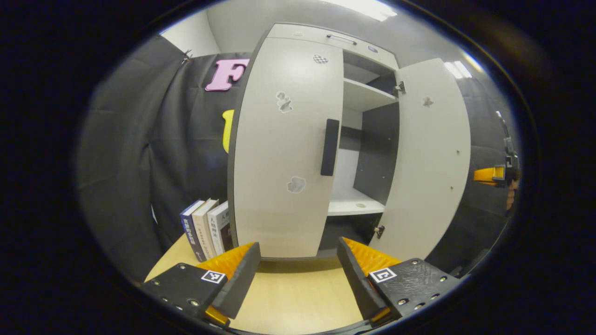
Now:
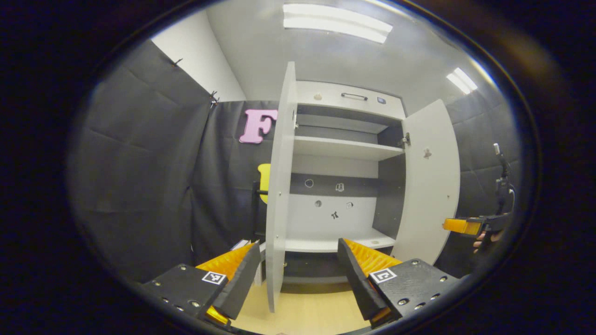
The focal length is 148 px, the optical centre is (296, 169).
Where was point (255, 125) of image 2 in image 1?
[225, 73]
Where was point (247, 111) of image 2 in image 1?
[218, 62]
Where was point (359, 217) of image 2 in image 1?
[337, 173]
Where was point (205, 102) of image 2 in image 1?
[176, 59]
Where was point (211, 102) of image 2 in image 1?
[183, 59]
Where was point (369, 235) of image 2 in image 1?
[351, 196]
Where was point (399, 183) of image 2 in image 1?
[389, 135]
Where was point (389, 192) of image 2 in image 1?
[375, 145]
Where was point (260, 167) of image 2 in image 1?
[224, 114]
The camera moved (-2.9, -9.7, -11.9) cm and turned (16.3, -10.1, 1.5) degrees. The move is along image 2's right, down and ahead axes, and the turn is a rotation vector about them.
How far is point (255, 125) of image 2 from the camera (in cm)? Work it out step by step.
Match in image 1: (225, 73)
Lens distortion: too large to triangulate
Estimated depth: about 105.2 cm
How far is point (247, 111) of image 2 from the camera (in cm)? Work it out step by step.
Match in image 1: (218, 62)
Lens distortion: too large to triangulate
Estimated depth: about 107.8 cm
